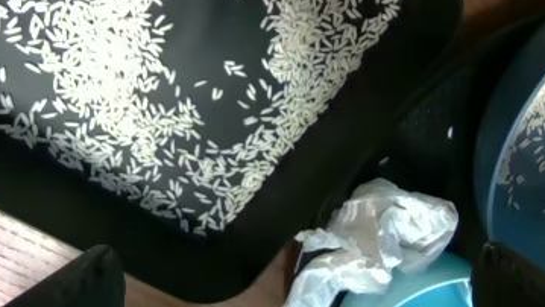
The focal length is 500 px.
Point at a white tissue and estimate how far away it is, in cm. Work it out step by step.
Location: (389, 231)
Edges: (335, 213), (379, 292)
Size in pixels = √((379 − 335)² + (292 − 213)²) = 90 px
Real size ≈ 4.5 cm
Depth = focal length × real size ÷ size in pixels = 500 × 4.5 ÷ 90 = 25.0 cm
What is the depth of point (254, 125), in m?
0.24
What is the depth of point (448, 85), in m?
0.25
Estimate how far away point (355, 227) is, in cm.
24.3
